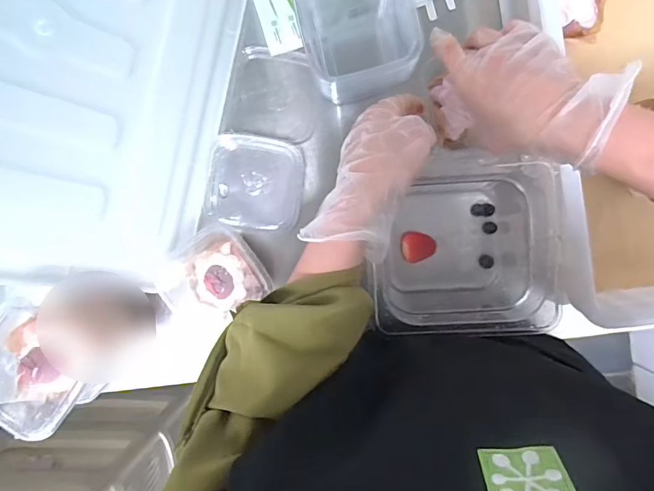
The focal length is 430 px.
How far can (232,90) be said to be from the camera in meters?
0.474

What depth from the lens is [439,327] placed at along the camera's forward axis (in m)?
0.400

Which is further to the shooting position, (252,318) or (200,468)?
(252,318)

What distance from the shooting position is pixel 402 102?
366 millimetres

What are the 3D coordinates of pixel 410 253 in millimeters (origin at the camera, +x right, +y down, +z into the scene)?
(90, 8, 468)

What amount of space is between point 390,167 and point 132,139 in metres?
0.263

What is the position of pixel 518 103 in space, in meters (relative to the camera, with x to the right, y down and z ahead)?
(0.144, -0.106, 0.324)

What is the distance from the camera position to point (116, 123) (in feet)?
1.341

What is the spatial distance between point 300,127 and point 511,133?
244mm

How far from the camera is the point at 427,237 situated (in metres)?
0.481

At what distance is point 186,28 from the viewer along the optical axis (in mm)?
432

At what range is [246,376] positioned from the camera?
27.5 centimetres

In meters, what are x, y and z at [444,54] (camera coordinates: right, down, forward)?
(0.098, -0.158, 0.357)

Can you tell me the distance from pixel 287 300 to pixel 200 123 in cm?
26.2

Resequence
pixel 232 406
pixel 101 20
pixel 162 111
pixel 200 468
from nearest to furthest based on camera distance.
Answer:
pixel 200 468
pixel 232 406
pixel 101 20
pixel 162 111

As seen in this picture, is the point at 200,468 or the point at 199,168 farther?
the point at 199,168

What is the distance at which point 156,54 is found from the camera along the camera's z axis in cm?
42.3

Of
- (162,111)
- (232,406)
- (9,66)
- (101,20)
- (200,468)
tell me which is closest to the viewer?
(200,468)

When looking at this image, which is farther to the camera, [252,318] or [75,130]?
[75,130]

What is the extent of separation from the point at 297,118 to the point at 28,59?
254mm

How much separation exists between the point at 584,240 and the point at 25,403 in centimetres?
50.8

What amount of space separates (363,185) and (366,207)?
0.057 ft

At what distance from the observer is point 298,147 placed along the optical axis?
473 mm
